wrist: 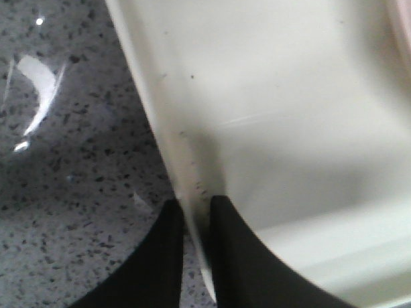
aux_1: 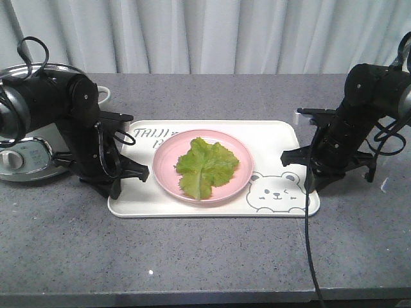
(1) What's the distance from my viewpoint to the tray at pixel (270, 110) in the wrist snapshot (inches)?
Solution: 3.3
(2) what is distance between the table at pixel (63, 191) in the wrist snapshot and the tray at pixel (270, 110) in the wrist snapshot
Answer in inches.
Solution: 2.8
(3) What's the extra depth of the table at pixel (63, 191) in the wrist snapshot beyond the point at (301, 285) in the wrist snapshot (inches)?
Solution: 1.5
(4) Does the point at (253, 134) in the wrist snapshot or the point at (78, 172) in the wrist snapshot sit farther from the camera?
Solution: point at (78, 172) in the wrist snapshot
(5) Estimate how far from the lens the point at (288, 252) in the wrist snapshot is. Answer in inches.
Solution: 5.2
